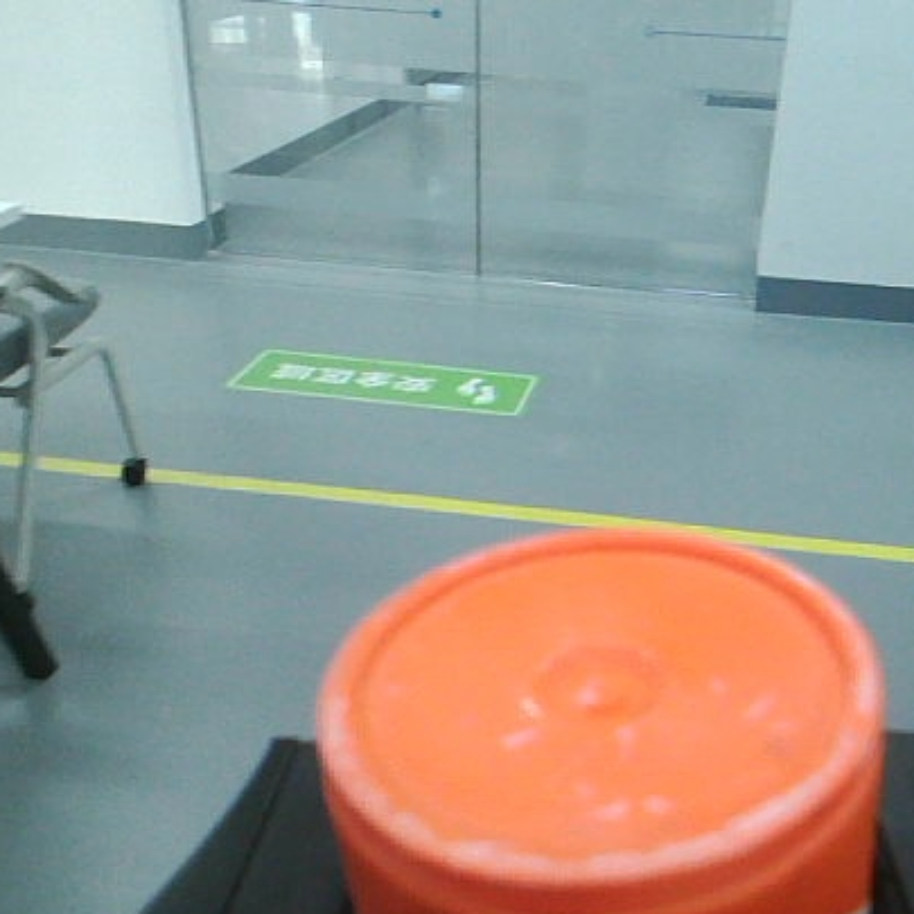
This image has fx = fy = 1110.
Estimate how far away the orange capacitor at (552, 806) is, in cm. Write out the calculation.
True span ≈ 4.3 cm
Endpoints: (328, 806), (881, 806)
Apparent span = 881 − 328 = 553 px
Distance from the camera = focal length × true span / apparent span = 1110 × 4.3 / 553 = 8.6 cm
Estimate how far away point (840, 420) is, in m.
2.795
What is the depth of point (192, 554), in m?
2.108
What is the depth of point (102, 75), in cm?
345.8
